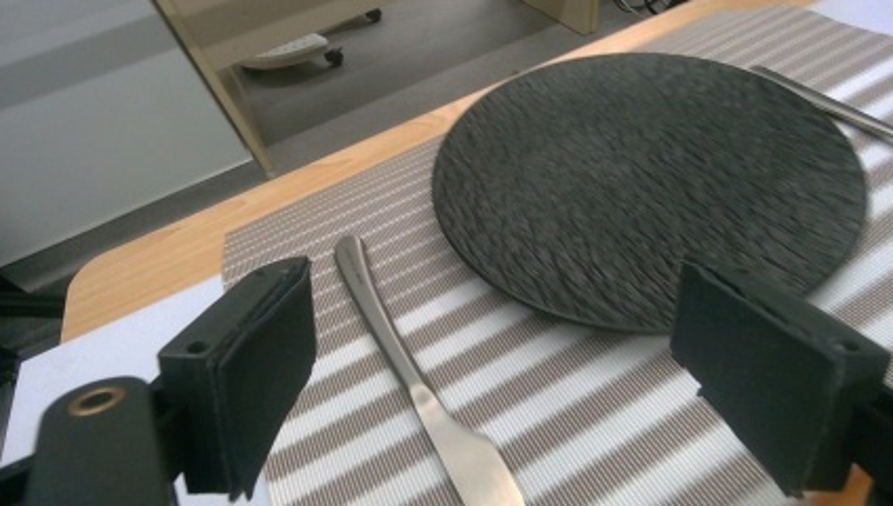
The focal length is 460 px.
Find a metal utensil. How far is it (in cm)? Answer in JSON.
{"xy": [868, 125], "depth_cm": 25.5}
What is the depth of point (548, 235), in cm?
23.1
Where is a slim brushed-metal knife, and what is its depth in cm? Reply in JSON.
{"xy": [472, 460], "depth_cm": 17.9}
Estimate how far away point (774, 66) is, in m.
0.304
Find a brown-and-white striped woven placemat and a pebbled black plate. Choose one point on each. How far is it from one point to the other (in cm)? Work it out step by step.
Brown-and-white striped woven placemat: pixel (576, 395), depth ≈ 18.9 cm
Pebbled black plate: pixel (630, 161), depth ≈ 25.8 cm
Difference across the image ≈ 12.2 cm
Depth difference = 25.8 - 18.9 = 6.9 cm
Total distance = sqrt(difference across the image^2 + depth difference^2) = sqrt(12.2^2 + 6.9^2) = 14.0 cm
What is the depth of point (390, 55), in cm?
167.4
